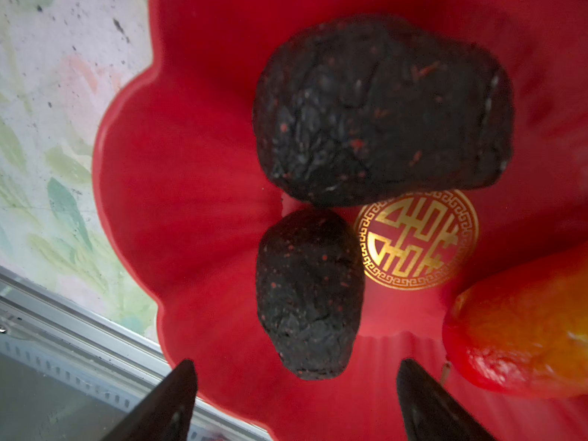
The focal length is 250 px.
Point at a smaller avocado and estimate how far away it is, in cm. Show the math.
Location: (310, 296)
Opposite edges: (256, 293), (363, 293)
Span in the image = 363 - 256 = 107 px
Actual span ≈ 4.2 cm
Distance = focal length × actual span / span in the image = 250 × 4.2 / 107 = 9.8 cm
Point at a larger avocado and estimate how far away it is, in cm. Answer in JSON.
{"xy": [384, 111], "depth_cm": 5.6}
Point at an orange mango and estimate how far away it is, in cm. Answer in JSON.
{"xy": [556, 314], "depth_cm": 9.2}
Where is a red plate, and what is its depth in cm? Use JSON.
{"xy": [186, 187], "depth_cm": 10.4}
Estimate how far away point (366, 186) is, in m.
0.066
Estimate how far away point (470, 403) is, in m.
0.142
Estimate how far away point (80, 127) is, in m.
0.135
